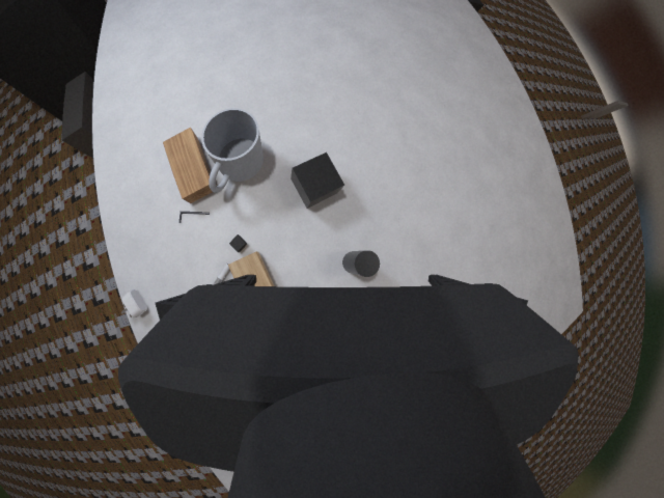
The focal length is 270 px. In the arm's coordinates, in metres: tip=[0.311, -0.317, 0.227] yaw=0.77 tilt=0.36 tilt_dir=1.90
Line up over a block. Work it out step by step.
Block: at (251, 268)
Where the gripper would land: (301, 262)
Error right in the picture ~ -0.080 m
Error up in the picture ~ -0.008 m
Picture right, in the arm's axes = (cos(yaw), sin(yaw)) = (cos(0.77), sin(0.77)) = (0.718, 0.696)
Picture up, in the arm's axes = (-sin(yaw), cos(yaw)) = (-0.696, 0.718)
Move = error right * picture right + error up * picture up = -0.080 * (0.718, 0.696) + (-0.008) * (-0.696, 0.718) = (-0.052, -0.061) m
Goal = tip + move = (0.311, -0.317) + (-0.052, -0.061) = (0.259, -0.378) m
Length of the move = sqrt((-0.052)**2 + (-0.061)**2) = 0.080 m
Lined up before moving (within 0.02 m)? 0.080 >= 0.02, so no
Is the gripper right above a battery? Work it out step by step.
Battery: at (222, 274)
Where the gripper would land: (301, 262)
Error right in the picture ~ -0.132 m
Error up in the picture ~ -0.020 m
Picture right, in the arm's axes = (cos(yaw), sin(yaw)) = (cos(0.77), sin(0.77)) = (0.718, 0.696)
Picture up, in the arm's axes = (-sin(yaw), cos(yaw)) = (-0.696, 0.718)
Move = error right * picture right + error up * picture up = -0.132 * (0.718, 0.696) + (-0.020) * (-0.696, 0.718) = (-0.081, -0.106) m
Goal = tip + move = (0.311, -0.317) + (-0.081, -0.106) = (0.230, -0.423) m
Length of the move = sqrt((-0.081)**2 + (-0.106)**2) = 0.133 m
Lined up (within 0.02 m)? 0.133 >= 0.02, so no
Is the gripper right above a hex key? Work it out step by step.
Hex key: at (200, 213)
Where the gripper would land: (301, 262)
Error right in the picture ~ -0.175 m
Error up in the picture ~ 0.081 m
Picture right, in the arm's axes = (cos(yaw), sin(yaw)) = (cos(0.77), sin(0.77)) = (0.718, 0.696)
Picture up, in the arm's axes = (-sin(yaw), cos(yaw)) = (-0.696, 0.718)
Move = error right * picture right + error up * picture up = -0.175 * (0.718, 0.696) + 0.081 * (-0.696, 0.718) = (-0.182, -0.064) m
Goal = tip + move = (0.311, -0.317) + (-0.182, -0.064) = (0.129, -0.381) m
Length of the move = sqrt((-0.182)**2 + (-0.064)**2) = 0.193 m
Lined up (within 0.02 m)? 0.193 >= 0.02, so no
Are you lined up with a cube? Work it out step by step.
Cube: at (316, 180)
Where the gripper would land: (301, 262)
Error right in the picture ~ 0.016 m
Error up in the picture ~ 0.125 m
Picture right, in the arm's axes = (cos(yaw), sin(yaw)) = (cos(0.77), sin(0.77)) = (0.718, 0.696)
Picture up, in the arm's axes = (-sin(yaw), cos(yaw)) = (-0.696, 0.718)
Move = error right * picture right + error up * picture up = 0.016 * (0.718, 0.696) + 0.125 * (-0.696, 0.718) = (-0.076, 0.101) m
Goal = tip + move = (0.311, -0.317) + (-0.076, 0.101) = (0.235, -0.216) m
Length of the move = sqrt((-0.076)**2 + 0.101**2) = 0.126 m
Lined up (within 0.02 m)? 0.126 >= 0.02, so no
